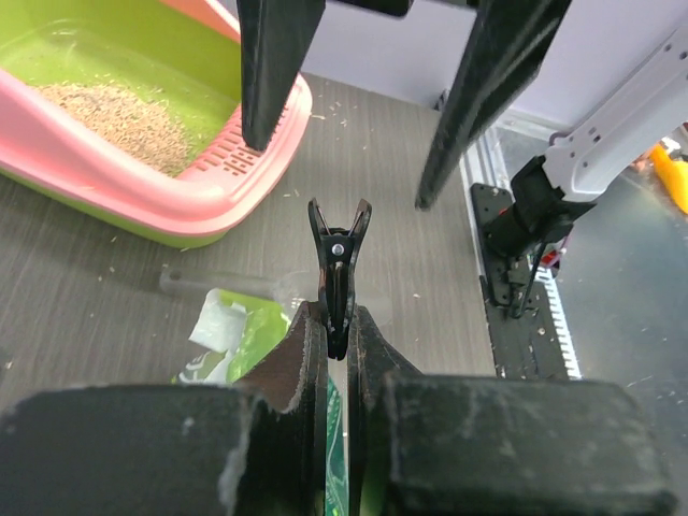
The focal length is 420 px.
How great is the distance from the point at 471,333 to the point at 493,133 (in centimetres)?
38.6

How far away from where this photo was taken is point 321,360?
0.317ft

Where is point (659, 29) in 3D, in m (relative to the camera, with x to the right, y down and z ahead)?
(0.489, -0.359, 0.650)

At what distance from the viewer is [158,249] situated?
1.426ft

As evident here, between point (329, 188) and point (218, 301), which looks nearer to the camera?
point (218, 301)

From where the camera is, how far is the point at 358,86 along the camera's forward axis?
2.359 ft

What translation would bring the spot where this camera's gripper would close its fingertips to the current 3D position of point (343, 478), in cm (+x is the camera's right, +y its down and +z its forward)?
(0.2, 12.9, 13.3)

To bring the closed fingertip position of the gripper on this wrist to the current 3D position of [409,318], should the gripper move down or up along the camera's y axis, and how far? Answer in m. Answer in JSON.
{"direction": "down", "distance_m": 0.050}

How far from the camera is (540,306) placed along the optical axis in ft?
1.864

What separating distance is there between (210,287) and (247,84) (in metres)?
0.312

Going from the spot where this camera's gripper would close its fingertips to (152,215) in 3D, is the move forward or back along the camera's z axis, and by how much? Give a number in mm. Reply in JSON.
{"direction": "forward", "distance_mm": 210}

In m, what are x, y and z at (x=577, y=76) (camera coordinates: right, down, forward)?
(0.403, -0.317, 0.722)

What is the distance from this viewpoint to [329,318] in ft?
0.429

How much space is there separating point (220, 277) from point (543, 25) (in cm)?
37.0

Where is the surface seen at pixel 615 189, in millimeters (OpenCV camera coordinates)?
(498, -130, 770)

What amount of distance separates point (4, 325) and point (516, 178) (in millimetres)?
551

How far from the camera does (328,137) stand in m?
0.594

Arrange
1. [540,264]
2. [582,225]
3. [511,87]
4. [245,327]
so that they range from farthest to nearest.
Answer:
1. [582,225]
2. [540,264]
3. [245,327]
4. [511,87]

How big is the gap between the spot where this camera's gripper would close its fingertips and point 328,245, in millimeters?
24

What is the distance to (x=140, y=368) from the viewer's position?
377 mm

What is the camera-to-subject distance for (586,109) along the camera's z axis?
78.3 centimetres

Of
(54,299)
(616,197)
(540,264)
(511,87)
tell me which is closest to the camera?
(511,87)

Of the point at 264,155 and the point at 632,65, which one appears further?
the point at 632,65

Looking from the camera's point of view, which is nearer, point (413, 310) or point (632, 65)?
point (413, 310)

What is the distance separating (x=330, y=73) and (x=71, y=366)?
565 mm

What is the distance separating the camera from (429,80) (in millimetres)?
720

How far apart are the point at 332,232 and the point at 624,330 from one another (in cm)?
61.1
